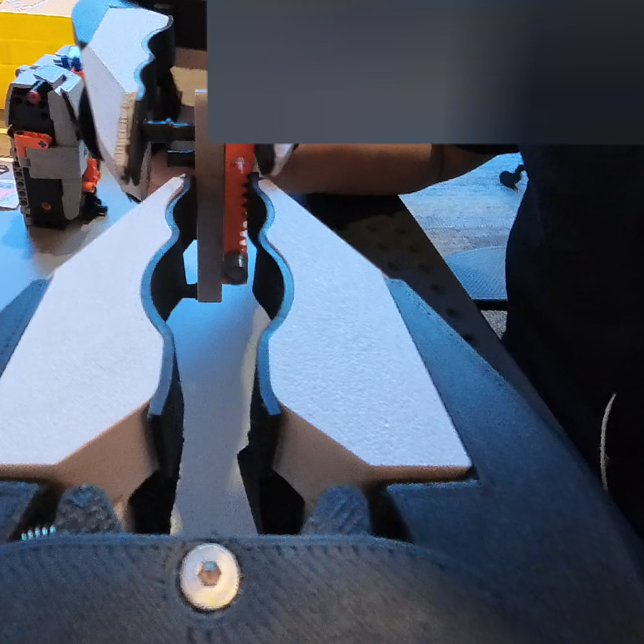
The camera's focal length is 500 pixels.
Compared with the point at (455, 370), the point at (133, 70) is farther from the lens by 1.8 inches.
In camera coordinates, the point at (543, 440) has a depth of 3.1 inches.
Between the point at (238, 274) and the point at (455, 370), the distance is 3.2 inches.
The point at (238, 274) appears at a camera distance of 5.8 inches.
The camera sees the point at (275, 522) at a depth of 9.7 inches.
